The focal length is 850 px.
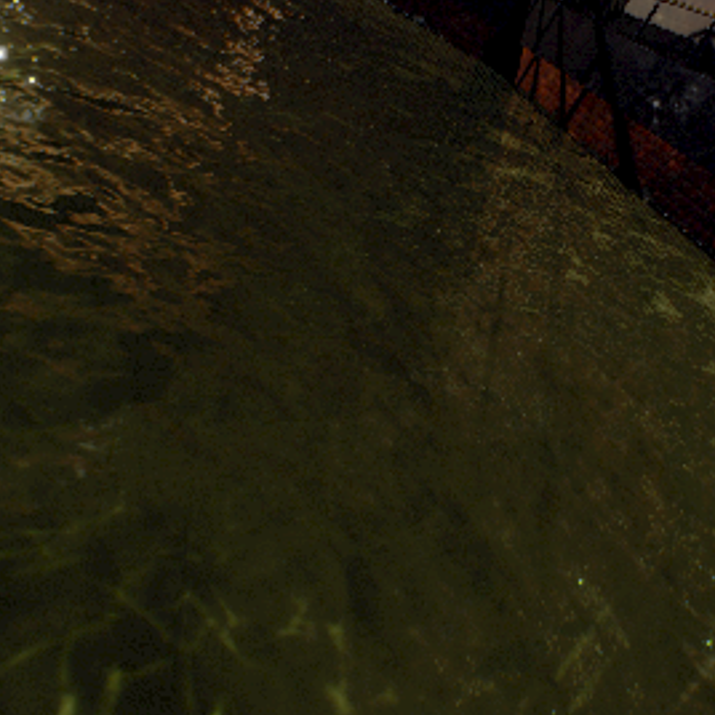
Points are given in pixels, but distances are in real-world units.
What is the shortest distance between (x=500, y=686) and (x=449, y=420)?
3074 millimetres

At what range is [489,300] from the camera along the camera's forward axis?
9339 mm

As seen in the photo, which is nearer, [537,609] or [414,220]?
[537,609]

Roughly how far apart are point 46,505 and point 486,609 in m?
3.41

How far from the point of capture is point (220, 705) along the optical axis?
19.7 feet

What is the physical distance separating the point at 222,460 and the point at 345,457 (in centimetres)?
114

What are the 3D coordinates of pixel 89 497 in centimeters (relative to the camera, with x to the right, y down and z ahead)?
(-195, 100, 730)

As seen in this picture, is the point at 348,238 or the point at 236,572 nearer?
the point at 236,572

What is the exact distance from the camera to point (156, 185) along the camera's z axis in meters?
11.6

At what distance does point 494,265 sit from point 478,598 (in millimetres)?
3854

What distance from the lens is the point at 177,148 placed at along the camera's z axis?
39.3 ft

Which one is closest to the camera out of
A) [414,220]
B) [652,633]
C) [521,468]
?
[652,633]

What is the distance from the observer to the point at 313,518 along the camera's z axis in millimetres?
7787

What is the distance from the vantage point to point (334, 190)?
12.7 m

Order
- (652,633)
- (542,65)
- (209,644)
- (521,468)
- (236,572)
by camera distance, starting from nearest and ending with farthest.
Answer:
(652,633) → (209,644) → (236,572) → (521,468) → (542,65)

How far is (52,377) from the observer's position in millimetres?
8432

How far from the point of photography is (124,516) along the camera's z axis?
7190 millimetres

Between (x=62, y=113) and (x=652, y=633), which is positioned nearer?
(x=652, y=633)

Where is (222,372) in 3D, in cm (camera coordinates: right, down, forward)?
(-129, 9, 931)

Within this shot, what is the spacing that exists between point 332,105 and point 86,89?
314 centimetres

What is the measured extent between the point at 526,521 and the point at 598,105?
4433 mm

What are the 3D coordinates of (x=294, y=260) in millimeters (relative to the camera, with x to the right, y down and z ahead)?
(-778, -1395, 12070)

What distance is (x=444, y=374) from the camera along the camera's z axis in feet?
31.8
